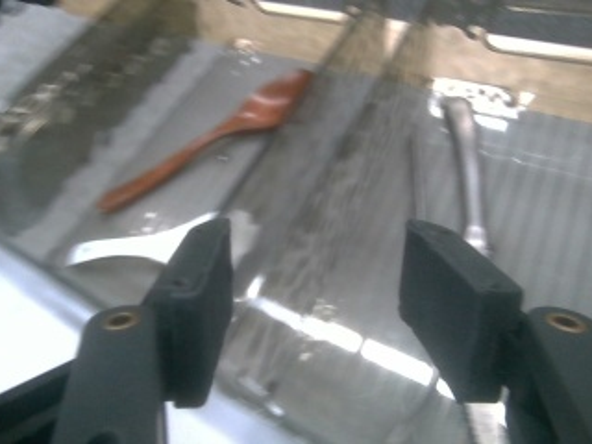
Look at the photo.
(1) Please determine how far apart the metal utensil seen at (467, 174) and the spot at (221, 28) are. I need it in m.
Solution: 0.250 m
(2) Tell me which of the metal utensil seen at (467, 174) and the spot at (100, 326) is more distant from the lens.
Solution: the metal utensil seen at (467, 174)
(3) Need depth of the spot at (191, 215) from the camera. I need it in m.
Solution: 0.272 m
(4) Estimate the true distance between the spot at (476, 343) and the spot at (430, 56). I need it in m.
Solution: 0.260 m
